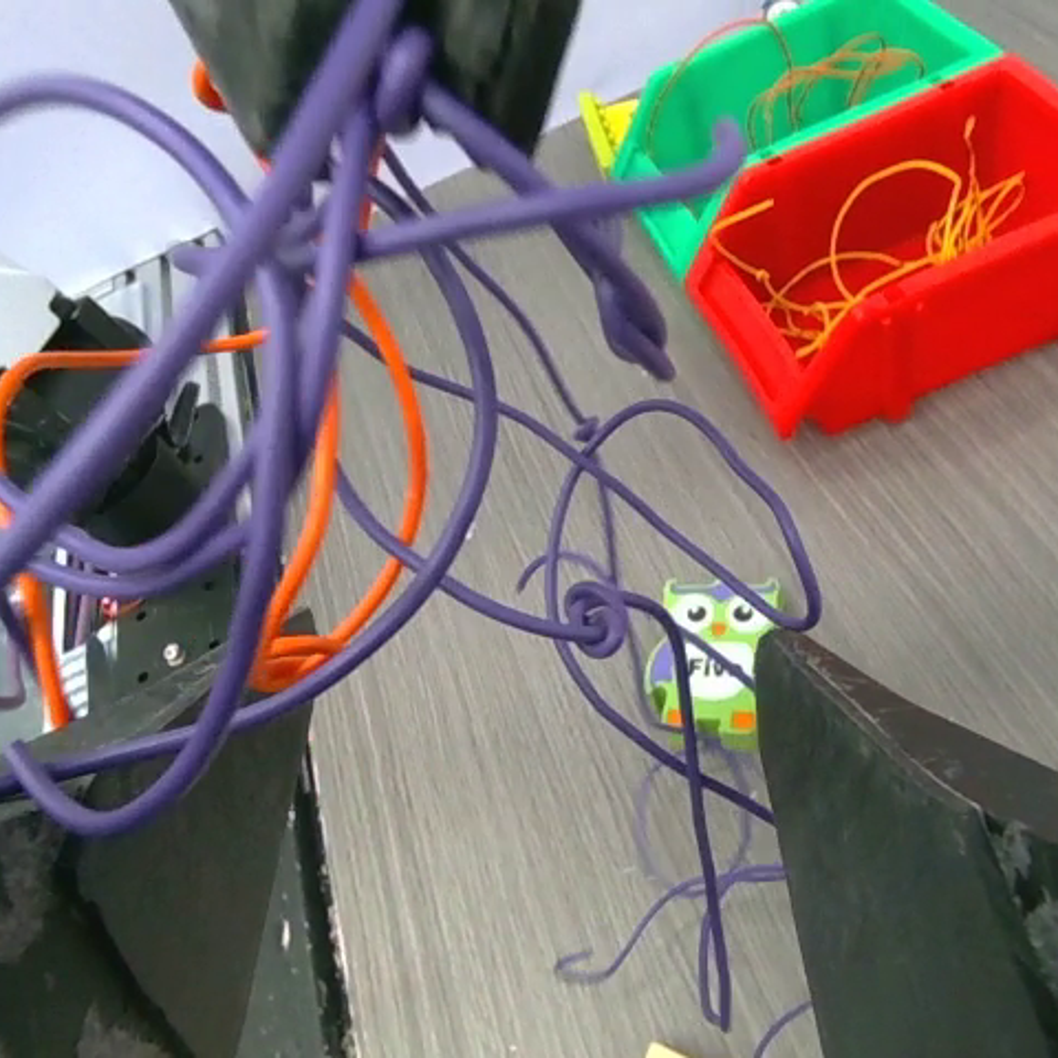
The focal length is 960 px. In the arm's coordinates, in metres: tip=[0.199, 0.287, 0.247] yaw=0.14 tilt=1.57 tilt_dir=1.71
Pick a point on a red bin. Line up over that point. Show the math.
Red bin: at (1021, 296)
Going straight down, the gripper lands at: (727, 1002)
Gap right in the picture ≈ 0.163 m
Gap up in the picture ≈ 0.255 m
Picture right, in the arm's axes = (cos(yaw), sin(yaw)) = (cos(0.14), sin(0.14)) = (0.990, 0.140)
Picture up, in the arm's axes = (-sin(yaw), cos(yaw)) = (-0.140, 0.990)
Move = gap right * picture right + gap up * picture up = 0.163 * (0.990, 0.140) + 0.255 * (-0.140, 0.990) = (0.126, 0.275) m
New position = tip + move = (0.199, 0.287) + (0.126, 0.275) = (0.325, 0.562) m
Distance to move = sqrt(0.126^2 + 0.275^2) = 0.302 m
Lined up before the move (within 0.02 m)? 0.302 >= 0.02, so no
